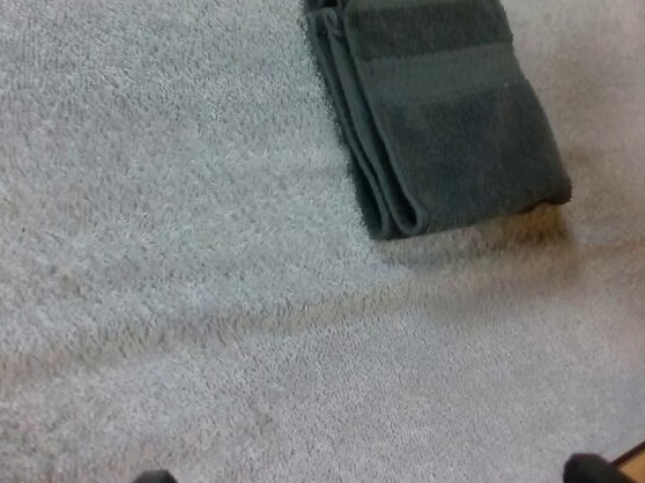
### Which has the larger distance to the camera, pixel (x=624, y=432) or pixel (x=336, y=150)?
Pixel (x=624, y=432).

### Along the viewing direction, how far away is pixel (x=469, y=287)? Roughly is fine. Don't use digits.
Three hundred ninety-two millimetres.

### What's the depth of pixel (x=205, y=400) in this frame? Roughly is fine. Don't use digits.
Two hundred eighty-nine millimetres.

